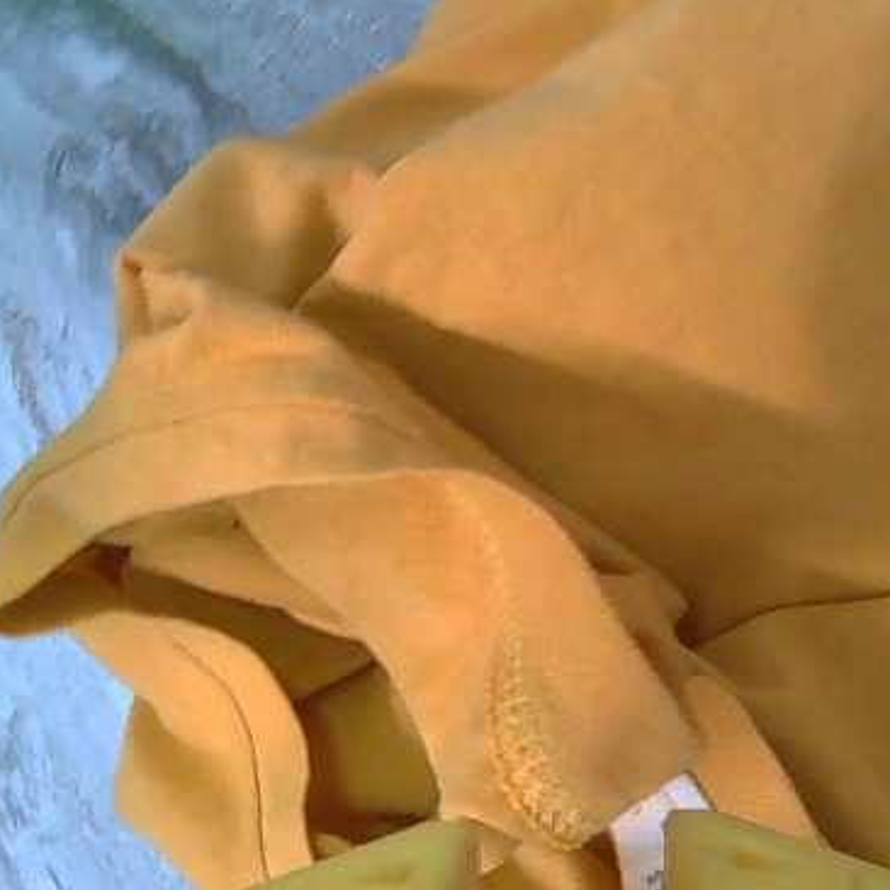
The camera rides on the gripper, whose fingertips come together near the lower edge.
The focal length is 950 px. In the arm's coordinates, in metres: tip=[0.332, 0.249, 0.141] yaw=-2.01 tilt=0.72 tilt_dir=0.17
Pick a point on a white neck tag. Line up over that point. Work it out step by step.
White neck tag: at (640, 827)
Going straight down, the gripper lands at: (665, 815)
Error right in the picture ~ -0.007 m
Error up in the picture ~ -0.003 m
Picture right, in the arm's axes = (cos(yaw), sin(yaw)) = (cos(-2.01), sin(-2.01)) = (-0.425, -0.905)
Picture up, in the arm's axes = (-sin(yaw), cos(yaw)) = (0.905, -0.425)
Move = error right * picture right + error up * picture up = -0.007 * (-0.425, -0.905) + (-0.003) * (0.905, -0.425) = (0.000, 0.008) m
New position = tip + move = (0.332, 0.249) + (0.000, 0.008) = (0.332, 0.257) m
Length of the move = sqrt(0.000**2 + 0.008**2) = 0.008 m
Lined up already (within 0.02 m)? 0.008 < 0.02, so yes
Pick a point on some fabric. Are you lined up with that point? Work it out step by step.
Fabric: at (769, 373)
Going straight down, the gripper lands at: (665, 815)
Error right in the picture ~ 0.007 m
Error up in the picture ~ 0.062 m
Picture right, in the arm's axes = (cos(yaw), sin(yaw)) = (cos(-2.01), sin(-2.01)) = (-0.425, -0.905)
Picture up, in the arm's axes = (-sin(yaw), cos(yaw)) = (0.905, -0.425)
Move = error right * picture right + error up * picture up = 0.007 * (-0.425, -0.905) + 0.062 * (0.905, -0.425) = (0.053, -0.033) m
New position = tip + move = (0.332, 0.249) + (0.053, -0.033) = (0.385, 0.216) m
Length of the move = sqrt(0.053**2 + (-0.033)**2) = 0.062 m
Lined up (within 0.02 m)? 0.062 >= 0.02, so no
